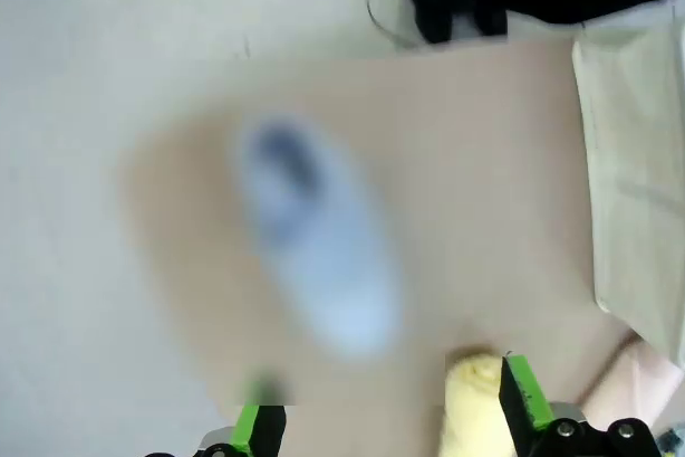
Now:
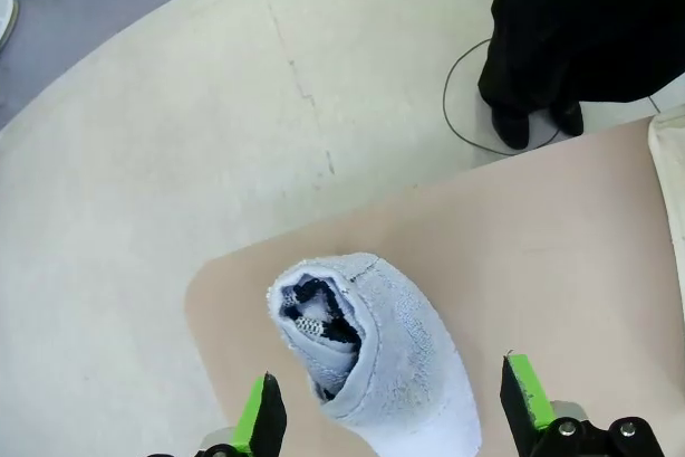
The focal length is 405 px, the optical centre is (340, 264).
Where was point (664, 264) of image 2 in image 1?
[575, 168]
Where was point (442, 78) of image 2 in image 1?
out of view
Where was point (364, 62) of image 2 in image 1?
out of view
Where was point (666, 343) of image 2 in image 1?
[572, 241]
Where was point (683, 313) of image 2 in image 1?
[589, 216]
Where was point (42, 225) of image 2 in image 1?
out of view
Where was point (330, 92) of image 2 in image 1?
out of view
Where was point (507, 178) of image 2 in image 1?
[432, 70]
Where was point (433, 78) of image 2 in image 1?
out of view
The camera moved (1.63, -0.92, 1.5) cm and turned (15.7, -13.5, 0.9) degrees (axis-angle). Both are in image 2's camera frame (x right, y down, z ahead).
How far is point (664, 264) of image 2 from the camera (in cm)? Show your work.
In image 1: (575, 168)
Lens distortion: too large to triangulate
Depth: about 29.6 cm
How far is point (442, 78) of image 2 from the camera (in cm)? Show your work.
In image 1: out of view, so can't triangulate
Depth: about 108.7 cm
